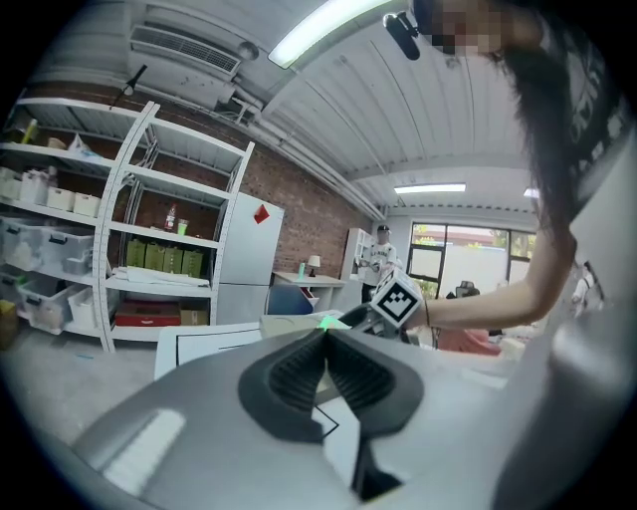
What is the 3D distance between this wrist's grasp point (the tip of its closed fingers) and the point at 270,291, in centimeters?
102.4

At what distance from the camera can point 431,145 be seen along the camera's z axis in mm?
1600

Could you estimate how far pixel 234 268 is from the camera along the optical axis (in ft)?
4.260

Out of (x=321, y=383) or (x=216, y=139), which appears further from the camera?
(x=216, y=139)

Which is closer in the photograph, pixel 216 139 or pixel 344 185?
pixel 216 139

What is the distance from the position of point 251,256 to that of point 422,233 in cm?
429.0

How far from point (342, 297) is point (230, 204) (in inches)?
97.18

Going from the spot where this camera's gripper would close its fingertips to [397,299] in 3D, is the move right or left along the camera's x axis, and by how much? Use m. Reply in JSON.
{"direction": "right", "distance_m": 0.116}

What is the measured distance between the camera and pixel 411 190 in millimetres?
2286

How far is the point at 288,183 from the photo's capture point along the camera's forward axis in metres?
2.275

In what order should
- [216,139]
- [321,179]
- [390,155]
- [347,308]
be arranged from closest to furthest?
1. [216,139]
2. [390,155]
3. [321,179]
4. [347,308]

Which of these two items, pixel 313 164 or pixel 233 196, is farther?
pixel 313 164

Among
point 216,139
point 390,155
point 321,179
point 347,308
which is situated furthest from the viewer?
point 347,308

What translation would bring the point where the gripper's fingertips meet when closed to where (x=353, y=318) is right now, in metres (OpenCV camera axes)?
(0.069, 0.103, 0.239)

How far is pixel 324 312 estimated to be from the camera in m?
0.804

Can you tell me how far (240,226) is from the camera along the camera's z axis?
1286 millimetres

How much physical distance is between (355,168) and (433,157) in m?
1.432

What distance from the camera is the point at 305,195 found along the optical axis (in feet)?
8.376

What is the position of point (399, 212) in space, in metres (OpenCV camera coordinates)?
(2.171, -1.185, 3.883)

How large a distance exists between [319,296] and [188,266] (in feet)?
6.442

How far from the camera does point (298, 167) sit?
7.748ft

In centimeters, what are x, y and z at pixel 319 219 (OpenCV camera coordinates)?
(-5.0, -68.5, 288.1)

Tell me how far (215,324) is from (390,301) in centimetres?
155.5

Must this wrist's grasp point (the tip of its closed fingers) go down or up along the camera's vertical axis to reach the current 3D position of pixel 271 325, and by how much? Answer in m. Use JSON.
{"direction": "down", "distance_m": 0.173}

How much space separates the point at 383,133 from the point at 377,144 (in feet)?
0.810

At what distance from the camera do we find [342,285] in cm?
264.6

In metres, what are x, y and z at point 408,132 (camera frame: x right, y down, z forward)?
(1.168, -1.657, 1.540)
